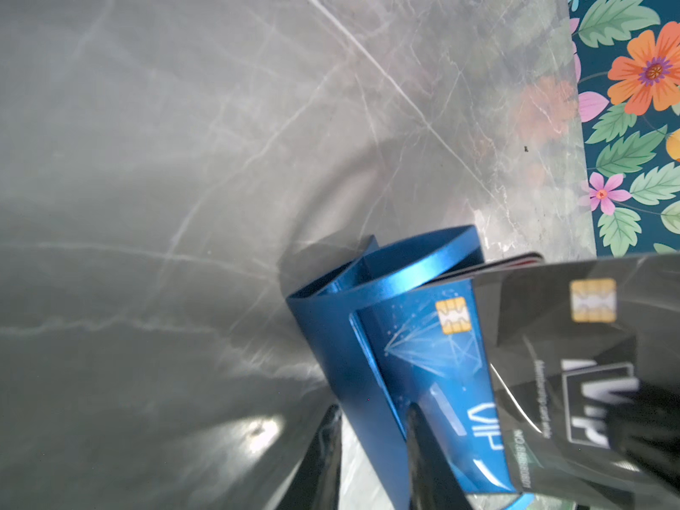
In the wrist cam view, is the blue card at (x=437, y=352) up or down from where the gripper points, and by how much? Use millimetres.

up 27 mm

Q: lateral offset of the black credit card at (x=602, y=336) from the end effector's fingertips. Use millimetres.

right 51 mm

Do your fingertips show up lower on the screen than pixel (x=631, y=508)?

no

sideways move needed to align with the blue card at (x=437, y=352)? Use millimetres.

right 16 mm

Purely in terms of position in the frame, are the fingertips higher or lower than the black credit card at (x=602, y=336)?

lower

